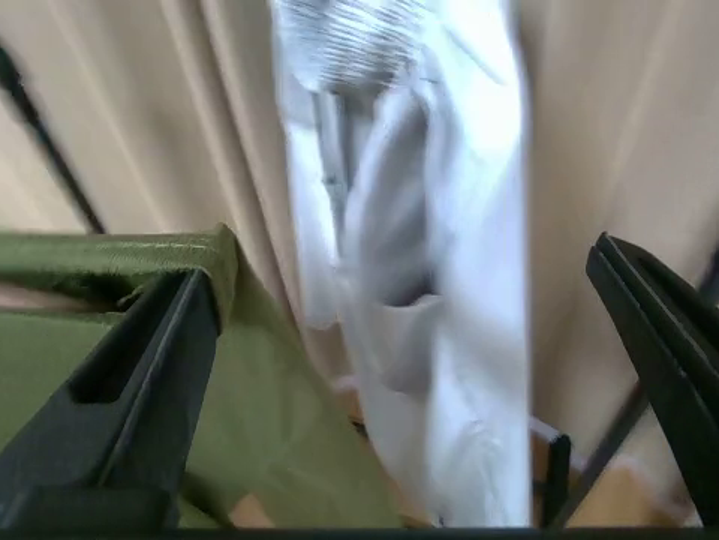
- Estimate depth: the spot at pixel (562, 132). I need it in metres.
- Around 0.528 m.
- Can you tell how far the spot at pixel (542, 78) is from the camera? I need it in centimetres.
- Approximately 49.4 cm.
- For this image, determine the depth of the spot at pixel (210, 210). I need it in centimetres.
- 78.6 cm, roughly.
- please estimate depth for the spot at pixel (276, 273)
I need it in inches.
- It's about 33.4 in away.
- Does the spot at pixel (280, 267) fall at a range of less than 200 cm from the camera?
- yes
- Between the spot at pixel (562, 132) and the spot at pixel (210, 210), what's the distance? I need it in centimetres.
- Approximately 53.2 cm.
